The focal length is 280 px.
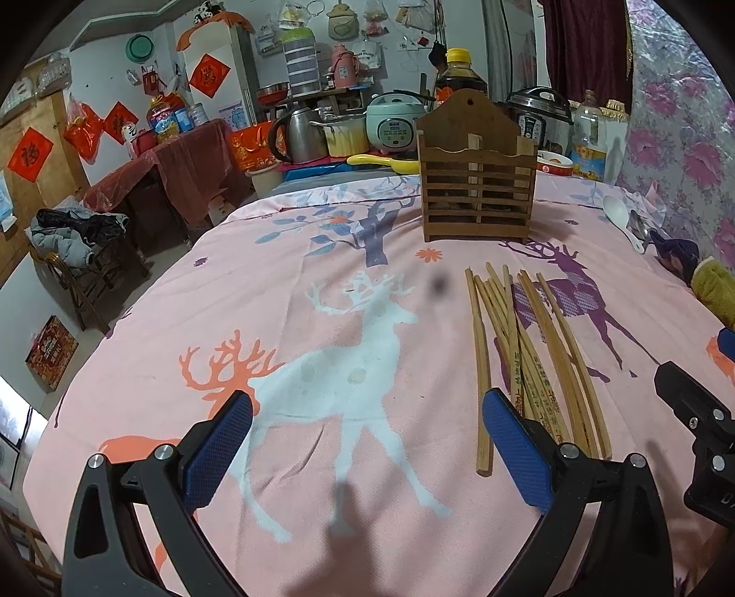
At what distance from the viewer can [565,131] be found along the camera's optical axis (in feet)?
2.056

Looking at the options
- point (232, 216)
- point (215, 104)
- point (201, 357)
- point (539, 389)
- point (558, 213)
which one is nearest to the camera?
point (539, 389)

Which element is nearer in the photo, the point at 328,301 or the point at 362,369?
the point at 362,369

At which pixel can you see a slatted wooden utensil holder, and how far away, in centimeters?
(478, 184), 29.1 centimeters

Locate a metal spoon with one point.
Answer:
[640, 226]

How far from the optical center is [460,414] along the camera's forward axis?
16.2 cm

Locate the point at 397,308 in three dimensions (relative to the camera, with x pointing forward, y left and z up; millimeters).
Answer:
(245, -25, 3)

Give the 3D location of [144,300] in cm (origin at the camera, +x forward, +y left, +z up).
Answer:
(31.4, 32.6, 1.7)

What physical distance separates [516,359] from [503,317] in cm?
4.9

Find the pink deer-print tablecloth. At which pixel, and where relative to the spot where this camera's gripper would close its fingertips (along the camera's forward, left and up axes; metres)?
[322,257], offset (0.193, 0.054, 0.099)

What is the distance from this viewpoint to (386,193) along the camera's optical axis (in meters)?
0.498

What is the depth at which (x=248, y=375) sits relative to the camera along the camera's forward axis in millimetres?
199

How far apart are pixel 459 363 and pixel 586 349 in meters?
0.117

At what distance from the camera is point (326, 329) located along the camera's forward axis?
0.762ft

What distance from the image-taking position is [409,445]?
15.0 cm

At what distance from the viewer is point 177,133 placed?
1179 mm

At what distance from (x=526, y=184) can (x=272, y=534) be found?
407mm

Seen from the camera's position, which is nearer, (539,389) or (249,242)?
(539,389)

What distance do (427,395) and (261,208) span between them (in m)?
0.518

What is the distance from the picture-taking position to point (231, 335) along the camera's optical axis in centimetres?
23.6
